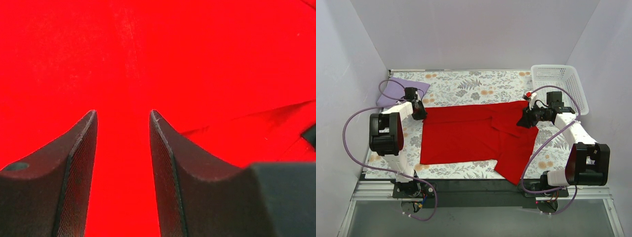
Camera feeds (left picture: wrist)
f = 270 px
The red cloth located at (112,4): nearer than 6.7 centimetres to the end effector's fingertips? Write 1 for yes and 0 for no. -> 0
